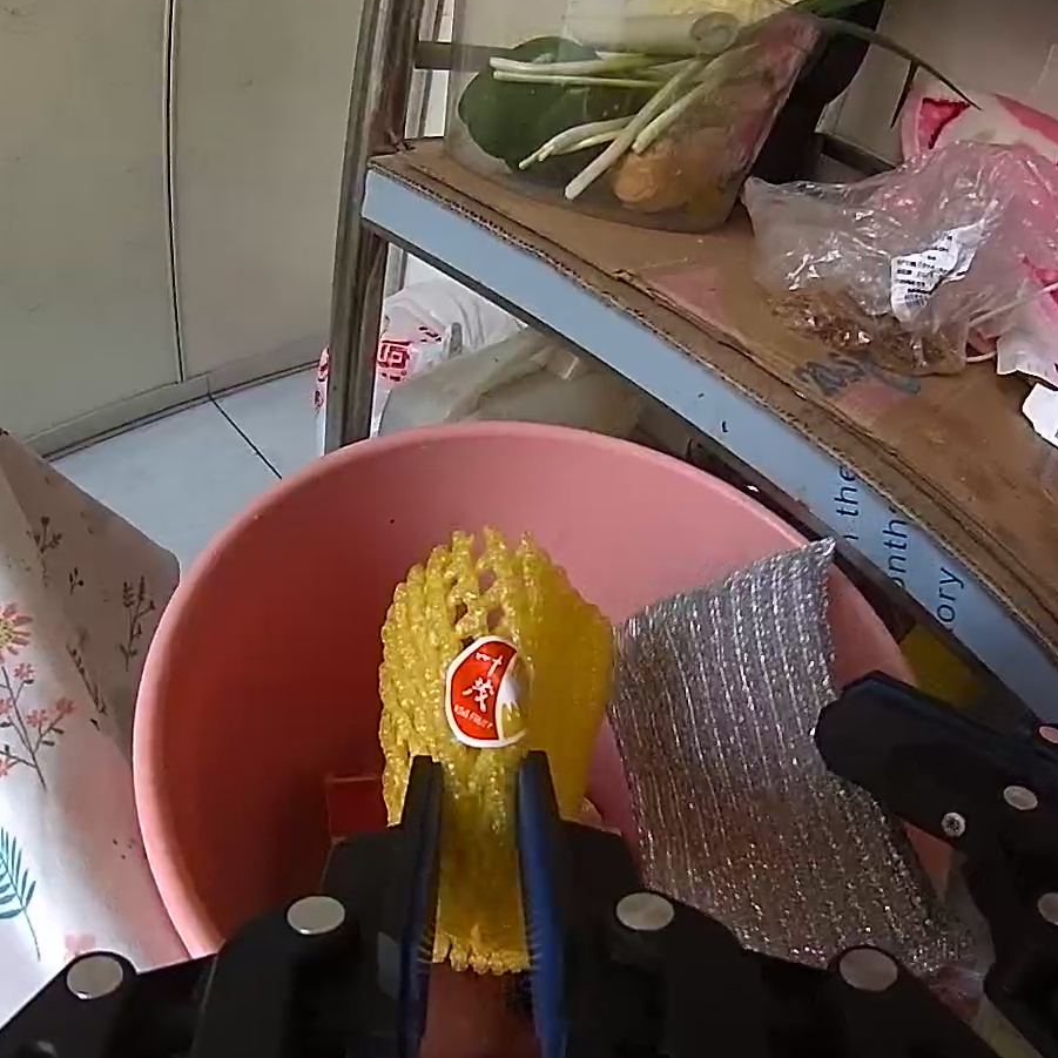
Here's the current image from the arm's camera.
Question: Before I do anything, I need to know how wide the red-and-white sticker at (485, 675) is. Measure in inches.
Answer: 0.5 inches

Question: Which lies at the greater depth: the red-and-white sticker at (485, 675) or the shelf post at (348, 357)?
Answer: The shelf post

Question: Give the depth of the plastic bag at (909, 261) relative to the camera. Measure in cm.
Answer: 23.1 centimetres

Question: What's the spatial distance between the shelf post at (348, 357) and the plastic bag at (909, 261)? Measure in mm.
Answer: 390 millimetres

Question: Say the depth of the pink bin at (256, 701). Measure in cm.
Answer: 20.7 centimetres

